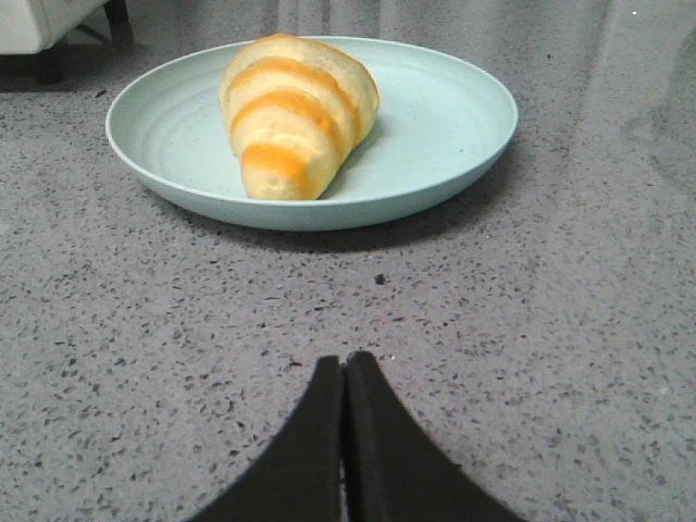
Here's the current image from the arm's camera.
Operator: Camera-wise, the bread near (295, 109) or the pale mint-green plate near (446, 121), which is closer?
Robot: The bread is in front.
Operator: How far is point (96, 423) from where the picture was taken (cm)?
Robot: I'd say 15.6 centimeters.
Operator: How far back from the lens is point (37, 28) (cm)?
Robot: 32.5 centimeters from the camera.
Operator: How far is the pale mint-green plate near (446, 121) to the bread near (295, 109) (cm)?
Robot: Approximately 10.4 centimeters.
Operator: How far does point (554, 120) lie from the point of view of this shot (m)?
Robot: Roughly 0.320 meters from the viewpoint.
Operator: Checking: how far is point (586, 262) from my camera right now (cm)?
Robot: 21.4 centimeters, roughly.
